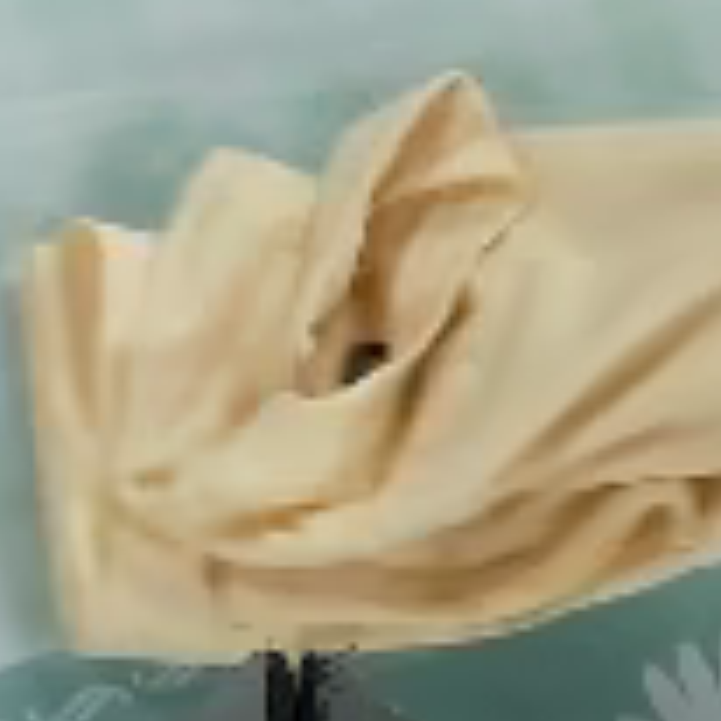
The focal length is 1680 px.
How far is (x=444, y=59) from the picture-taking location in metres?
0.640

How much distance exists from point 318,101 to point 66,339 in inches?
6.00

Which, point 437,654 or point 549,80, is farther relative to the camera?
point 549,80

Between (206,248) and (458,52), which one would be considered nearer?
(206,248)

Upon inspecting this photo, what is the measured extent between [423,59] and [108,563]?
0.794 ft

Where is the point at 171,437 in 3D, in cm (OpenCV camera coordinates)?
(-5.6, 2.3, 49.7)

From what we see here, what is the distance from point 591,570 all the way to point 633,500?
2.6cm

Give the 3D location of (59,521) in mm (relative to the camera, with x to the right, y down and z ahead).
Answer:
(-91, 49, 504)

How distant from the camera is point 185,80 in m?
0.585

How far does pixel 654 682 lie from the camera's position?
1.944 feet

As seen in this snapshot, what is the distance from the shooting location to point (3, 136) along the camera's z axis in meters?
0.546

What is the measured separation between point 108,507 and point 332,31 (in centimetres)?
21.5

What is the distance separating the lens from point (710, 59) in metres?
0.704

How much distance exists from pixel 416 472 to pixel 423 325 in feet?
0.153

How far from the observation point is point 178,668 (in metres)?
0.514

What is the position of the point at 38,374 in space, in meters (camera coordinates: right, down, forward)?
(-0.098, 0.004, 0.511)

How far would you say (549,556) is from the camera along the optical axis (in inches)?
20.07

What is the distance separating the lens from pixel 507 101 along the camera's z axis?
2.120 feet

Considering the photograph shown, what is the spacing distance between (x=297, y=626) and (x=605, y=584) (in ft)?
0.312

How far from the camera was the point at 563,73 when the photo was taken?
2.181 ft

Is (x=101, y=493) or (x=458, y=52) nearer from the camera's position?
(x=101, y=493)
